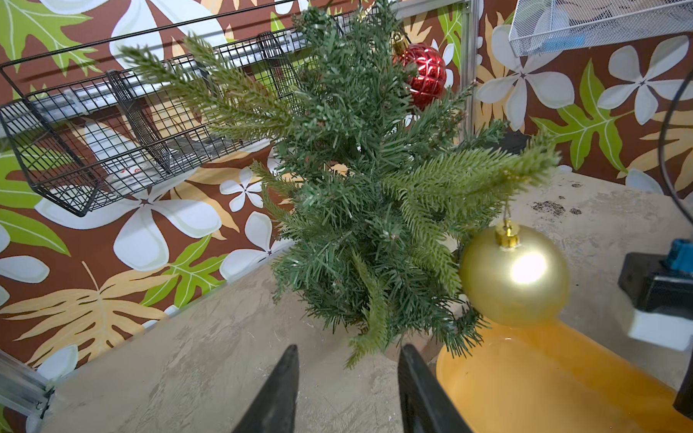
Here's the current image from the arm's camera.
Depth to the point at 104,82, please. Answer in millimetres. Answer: The point at 104,82 lies at roughly 378 mm from the camera.
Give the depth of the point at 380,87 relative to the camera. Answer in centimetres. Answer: The camera sees the point at 380,87 at a depth of 19.7 cm.
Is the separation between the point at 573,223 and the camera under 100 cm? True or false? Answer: true
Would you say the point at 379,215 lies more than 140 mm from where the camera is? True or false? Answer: true
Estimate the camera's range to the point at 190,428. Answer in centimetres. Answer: Measured from the camera, the point at 190,428 is 36.9 cm away.
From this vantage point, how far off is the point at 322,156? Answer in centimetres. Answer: In this image, the depth of the point at 322,156 is roughly 22.2 cm.
